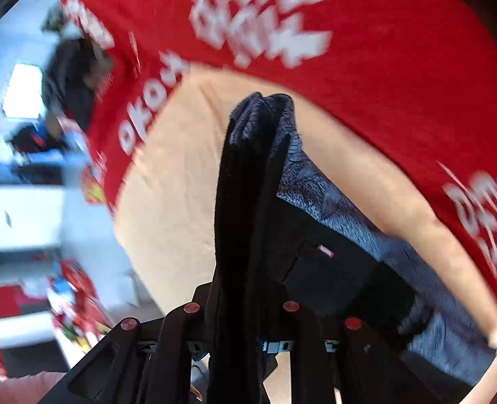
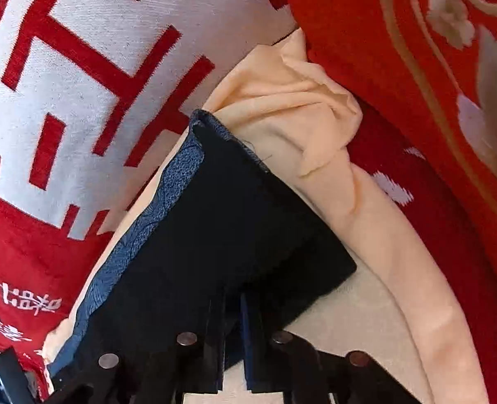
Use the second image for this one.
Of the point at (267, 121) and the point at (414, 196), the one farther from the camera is the point at (267, 121).
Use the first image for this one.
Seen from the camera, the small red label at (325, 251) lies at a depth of 0.234 m.
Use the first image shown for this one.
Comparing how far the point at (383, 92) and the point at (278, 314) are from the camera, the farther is the point at (383, 92).
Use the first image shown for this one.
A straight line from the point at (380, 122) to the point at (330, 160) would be 0.089 m long.
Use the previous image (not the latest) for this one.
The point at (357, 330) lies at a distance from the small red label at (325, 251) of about 0.181 m.
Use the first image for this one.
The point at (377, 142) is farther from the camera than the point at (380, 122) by 0.035 m.
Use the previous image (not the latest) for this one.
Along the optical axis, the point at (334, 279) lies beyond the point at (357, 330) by 0.167 m.
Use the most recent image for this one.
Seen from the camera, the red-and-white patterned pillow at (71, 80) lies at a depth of 0.133 m.
